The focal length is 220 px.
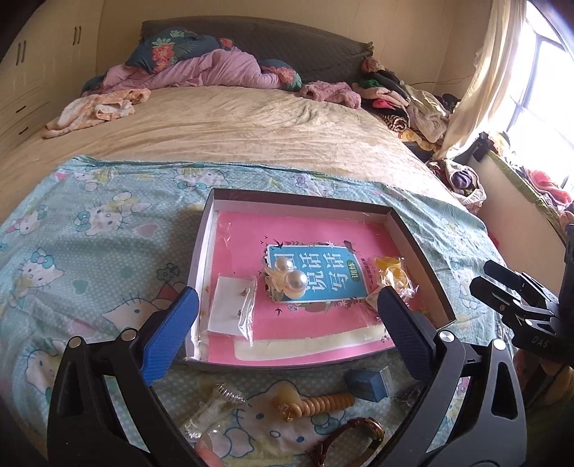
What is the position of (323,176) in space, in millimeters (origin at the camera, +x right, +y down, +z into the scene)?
(77, -109, 449)

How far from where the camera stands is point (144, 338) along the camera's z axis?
0.201 ft

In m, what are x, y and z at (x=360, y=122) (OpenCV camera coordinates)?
(0.387, -0.557, 1.020)

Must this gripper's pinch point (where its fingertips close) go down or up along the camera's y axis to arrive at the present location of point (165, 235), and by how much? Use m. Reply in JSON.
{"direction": "up", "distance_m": 0.027}

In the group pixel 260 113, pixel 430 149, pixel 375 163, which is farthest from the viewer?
pixel 430 149

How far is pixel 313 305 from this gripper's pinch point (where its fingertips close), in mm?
115

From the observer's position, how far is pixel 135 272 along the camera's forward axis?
0.208m

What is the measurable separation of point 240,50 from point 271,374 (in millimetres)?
1961

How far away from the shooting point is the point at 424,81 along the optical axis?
1627mm

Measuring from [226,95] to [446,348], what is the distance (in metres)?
1.166

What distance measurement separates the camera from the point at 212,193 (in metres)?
0.284

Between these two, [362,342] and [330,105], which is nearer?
[362,342]

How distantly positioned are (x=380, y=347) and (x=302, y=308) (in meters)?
0.100

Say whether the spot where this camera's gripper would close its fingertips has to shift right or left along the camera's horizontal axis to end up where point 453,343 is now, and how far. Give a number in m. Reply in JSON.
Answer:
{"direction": "right", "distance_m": 0.062}

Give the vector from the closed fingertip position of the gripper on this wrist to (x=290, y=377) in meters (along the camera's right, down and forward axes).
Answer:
(0.004, 0.102, 0.040)

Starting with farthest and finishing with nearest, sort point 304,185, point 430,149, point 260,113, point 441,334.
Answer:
point 430,149 → point 260,113 → point 304,185 → point 441,334

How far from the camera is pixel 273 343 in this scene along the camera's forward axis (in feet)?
0.625

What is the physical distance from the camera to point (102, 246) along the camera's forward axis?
0.689 feet

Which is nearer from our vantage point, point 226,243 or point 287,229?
point 226,243

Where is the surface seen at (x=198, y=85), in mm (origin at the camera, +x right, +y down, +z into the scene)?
(-527, -862, 1052)

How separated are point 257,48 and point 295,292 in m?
1.944

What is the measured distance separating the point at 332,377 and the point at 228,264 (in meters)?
0.168

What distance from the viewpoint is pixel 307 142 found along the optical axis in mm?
591

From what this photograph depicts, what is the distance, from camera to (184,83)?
1.023 meters

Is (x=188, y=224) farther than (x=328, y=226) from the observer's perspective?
No

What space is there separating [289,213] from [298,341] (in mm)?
188

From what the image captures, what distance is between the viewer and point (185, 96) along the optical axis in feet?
2.733
